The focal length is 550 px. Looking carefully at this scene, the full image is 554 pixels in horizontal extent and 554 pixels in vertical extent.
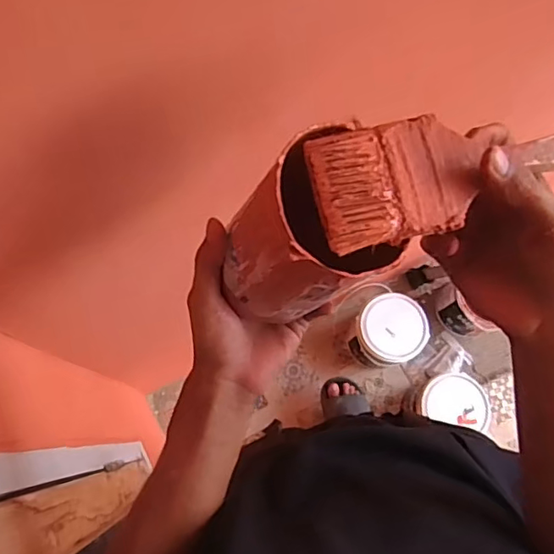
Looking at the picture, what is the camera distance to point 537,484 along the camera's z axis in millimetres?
355

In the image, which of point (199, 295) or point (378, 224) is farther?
point (199, 295)

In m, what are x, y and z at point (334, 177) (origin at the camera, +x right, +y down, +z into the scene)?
(0.030, -0.052, 0.297)

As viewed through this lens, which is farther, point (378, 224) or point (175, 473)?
point (175, 473)

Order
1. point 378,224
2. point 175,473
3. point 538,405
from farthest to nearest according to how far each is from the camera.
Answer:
1. point 175,473
2. point 538,405
3. point 378,224

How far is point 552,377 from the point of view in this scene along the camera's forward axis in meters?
0.34

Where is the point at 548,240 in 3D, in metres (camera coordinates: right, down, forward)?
(0.151, -0.019, 0.314)

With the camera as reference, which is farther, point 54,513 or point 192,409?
point 54,513

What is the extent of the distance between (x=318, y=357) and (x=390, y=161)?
52.43 inches

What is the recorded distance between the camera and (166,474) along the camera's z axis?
0.39m

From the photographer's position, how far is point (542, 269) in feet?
1.07

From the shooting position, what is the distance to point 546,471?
1.149 ft

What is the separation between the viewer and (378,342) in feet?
4.62

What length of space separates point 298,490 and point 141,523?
0.12 m

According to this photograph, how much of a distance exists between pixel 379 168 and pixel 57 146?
0.49 m

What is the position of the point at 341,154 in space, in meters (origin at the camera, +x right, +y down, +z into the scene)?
(0.034, -0.065, 0.299)

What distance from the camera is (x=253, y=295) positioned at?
0.36 metres

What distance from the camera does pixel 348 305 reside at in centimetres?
158.8

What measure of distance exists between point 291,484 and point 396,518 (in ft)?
0.26

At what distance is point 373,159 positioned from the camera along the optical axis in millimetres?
303

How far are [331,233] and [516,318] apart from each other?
0.14 meters

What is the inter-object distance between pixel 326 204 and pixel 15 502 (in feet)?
1.18

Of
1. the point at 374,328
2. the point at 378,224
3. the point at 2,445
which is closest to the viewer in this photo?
the point at 378,224
